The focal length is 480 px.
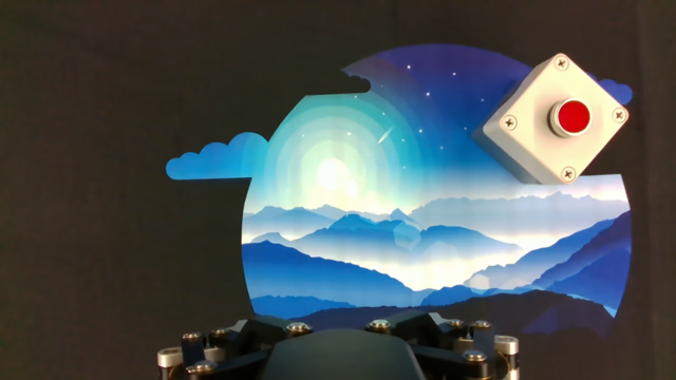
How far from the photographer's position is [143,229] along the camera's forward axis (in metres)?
0.44

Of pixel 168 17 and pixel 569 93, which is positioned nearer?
pixel 569 93

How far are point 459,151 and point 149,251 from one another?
303 millimetres

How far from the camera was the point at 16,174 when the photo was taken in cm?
44.0

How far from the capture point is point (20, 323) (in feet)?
1.45

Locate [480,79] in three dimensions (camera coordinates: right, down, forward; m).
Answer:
(0.128, -0.109, 0.444)

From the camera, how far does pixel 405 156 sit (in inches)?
17.50

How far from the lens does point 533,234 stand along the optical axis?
0.45 m

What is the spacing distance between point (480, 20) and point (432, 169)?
144mm

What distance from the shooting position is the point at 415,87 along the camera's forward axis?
44.4cm

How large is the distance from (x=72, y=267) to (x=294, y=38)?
11.59 inches

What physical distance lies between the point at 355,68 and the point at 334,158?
8.6 centimetres

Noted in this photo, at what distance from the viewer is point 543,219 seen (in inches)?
17.59

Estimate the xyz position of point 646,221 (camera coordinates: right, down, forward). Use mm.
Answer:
(285, 23, 447)

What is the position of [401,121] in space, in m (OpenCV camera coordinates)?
(0.056, -0.070, 0.444)

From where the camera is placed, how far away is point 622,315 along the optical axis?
17.67 inches

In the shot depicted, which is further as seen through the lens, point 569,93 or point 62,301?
point 62,301

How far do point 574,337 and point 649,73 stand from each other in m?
0.26

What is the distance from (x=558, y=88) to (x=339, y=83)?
0.609 feet

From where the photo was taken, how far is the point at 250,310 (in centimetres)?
44.4
